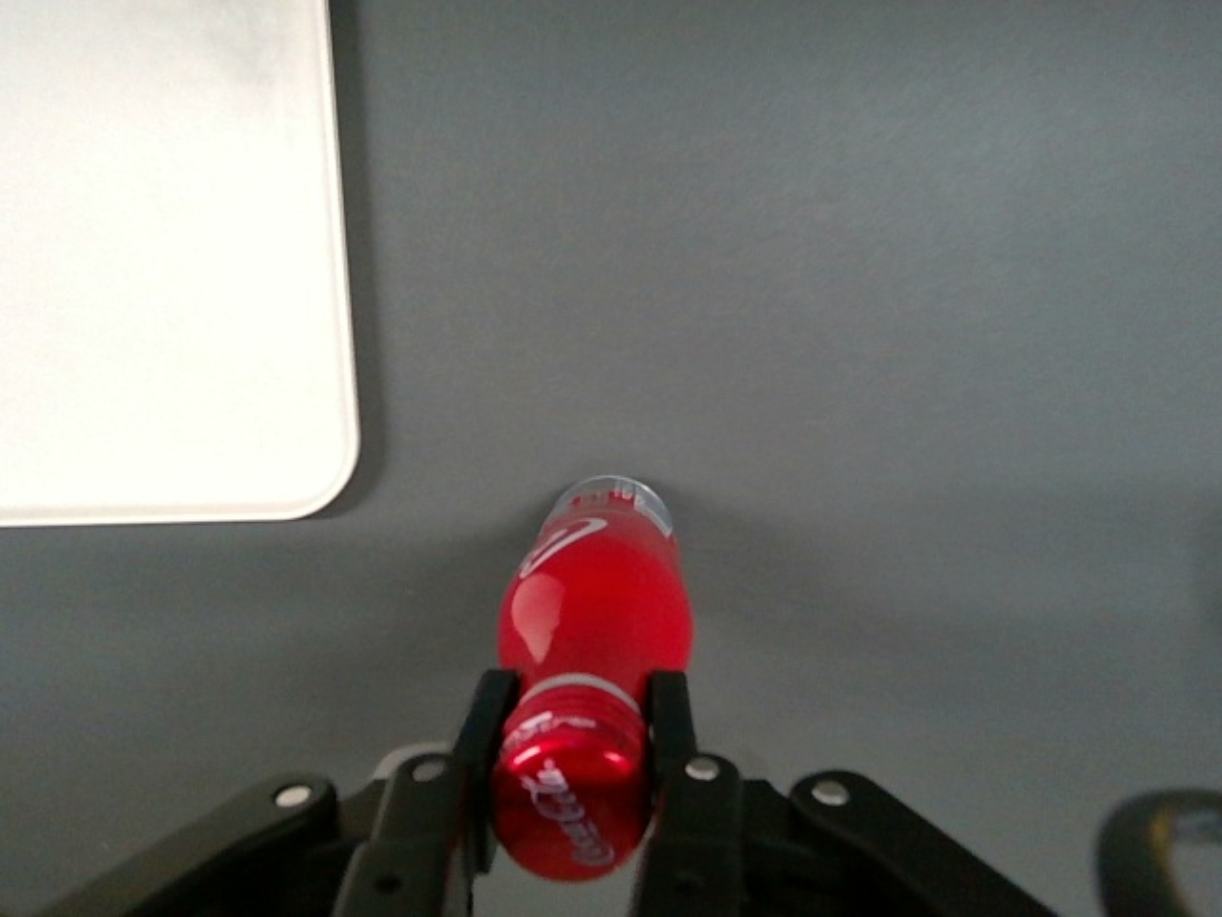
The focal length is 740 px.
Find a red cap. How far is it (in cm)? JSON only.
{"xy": [569, 782], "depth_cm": 11.3}
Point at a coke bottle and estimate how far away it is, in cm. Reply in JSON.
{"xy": [596, 612], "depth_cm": 16.3}
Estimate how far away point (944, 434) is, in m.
0.32
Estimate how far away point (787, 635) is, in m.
0.33
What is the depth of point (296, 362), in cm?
30.6
